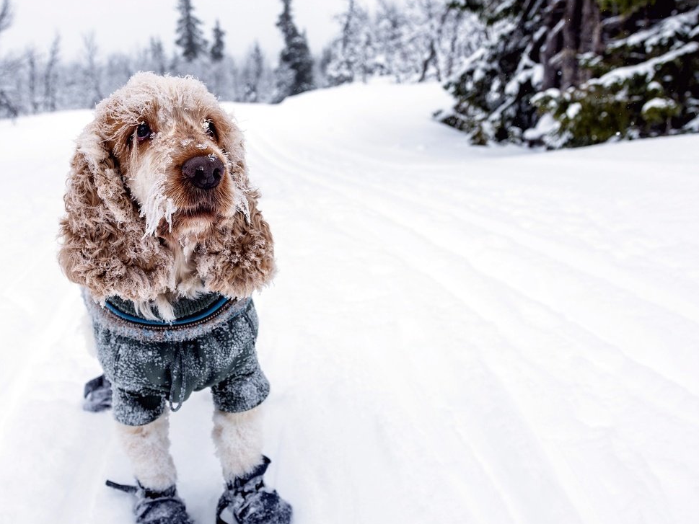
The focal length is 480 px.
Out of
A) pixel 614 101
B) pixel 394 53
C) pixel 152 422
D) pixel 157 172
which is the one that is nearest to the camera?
pixel 157 172

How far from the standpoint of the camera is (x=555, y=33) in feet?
33.5

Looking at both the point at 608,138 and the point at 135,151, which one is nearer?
the point at 135,151

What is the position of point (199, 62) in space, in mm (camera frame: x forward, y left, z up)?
(49551, 15780, 20915)

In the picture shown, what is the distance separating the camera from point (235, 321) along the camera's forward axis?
1.93 metres

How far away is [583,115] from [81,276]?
8.33 meters

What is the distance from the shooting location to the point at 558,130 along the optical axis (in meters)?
8.85

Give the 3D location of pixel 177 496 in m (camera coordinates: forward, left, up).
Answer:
(2.00, 0.74, -1.00)

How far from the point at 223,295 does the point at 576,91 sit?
8.23 m

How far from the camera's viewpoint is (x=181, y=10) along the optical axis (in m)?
48.2

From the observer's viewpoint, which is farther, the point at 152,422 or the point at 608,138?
the point at 608,138

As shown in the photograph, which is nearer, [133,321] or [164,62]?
[133,321]

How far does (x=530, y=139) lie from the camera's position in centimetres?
1057

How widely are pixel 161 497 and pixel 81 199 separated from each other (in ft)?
4.05

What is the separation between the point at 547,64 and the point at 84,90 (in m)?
68.8

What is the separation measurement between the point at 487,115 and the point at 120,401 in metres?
12.5

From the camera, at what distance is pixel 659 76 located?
7335 millimetres

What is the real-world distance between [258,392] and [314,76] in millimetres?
48287

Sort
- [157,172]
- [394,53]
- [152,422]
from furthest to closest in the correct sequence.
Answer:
[394,53] → [152,422] → [157,172]

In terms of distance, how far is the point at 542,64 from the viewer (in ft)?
36.8

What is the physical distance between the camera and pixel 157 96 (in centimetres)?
172

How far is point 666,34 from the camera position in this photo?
7377mm

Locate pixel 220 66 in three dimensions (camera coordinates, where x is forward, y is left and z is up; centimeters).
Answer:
(5771, 1581, 2380)
